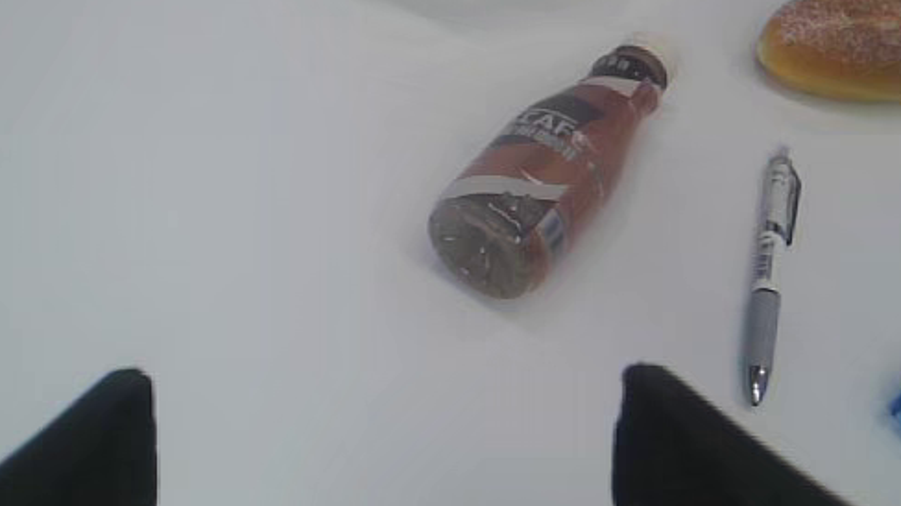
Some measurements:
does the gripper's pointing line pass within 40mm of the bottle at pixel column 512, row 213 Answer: nope
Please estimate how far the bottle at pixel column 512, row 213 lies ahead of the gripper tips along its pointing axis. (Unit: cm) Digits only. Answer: 24
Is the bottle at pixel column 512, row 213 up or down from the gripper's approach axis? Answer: down
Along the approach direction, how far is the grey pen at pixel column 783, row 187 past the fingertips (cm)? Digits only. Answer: 31
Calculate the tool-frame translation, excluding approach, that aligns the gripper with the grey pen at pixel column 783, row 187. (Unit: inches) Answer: right by 8 and down by 3
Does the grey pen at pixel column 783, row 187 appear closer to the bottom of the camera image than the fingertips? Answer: nope
